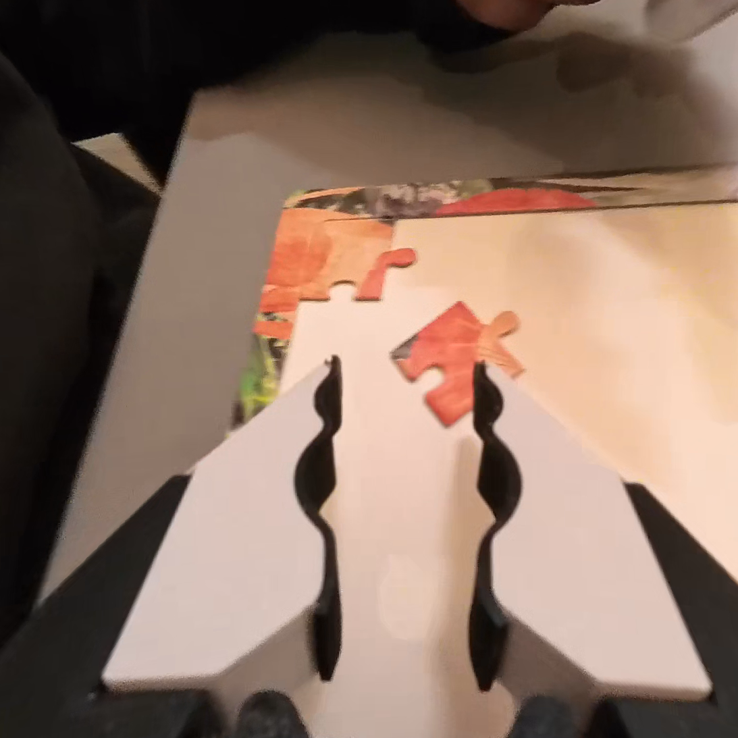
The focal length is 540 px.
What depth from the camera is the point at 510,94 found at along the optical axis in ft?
0.714

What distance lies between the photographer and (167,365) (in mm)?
216

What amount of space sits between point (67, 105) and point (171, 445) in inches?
10.03

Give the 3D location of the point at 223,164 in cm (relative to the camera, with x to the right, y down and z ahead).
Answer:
(-6.3, -8.9, 25.4)

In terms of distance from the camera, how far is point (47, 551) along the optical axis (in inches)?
7.92

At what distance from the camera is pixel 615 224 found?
18.0 centimetres

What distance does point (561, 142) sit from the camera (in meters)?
0.200

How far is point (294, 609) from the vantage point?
6.9cm

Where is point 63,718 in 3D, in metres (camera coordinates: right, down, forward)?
(-0.033, 0.038, 0.058)

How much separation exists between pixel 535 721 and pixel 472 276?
153 millimetres

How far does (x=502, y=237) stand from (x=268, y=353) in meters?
0.093

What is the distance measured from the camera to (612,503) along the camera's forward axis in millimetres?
83

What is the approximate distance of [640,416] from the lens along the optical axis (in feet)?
0.495

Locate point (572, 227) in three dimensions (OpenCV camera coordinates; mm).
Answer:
(70, -47, 184)

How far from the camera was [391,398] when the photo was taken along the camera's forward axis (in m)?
0.179

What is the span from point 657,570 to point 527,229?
14.1 cm
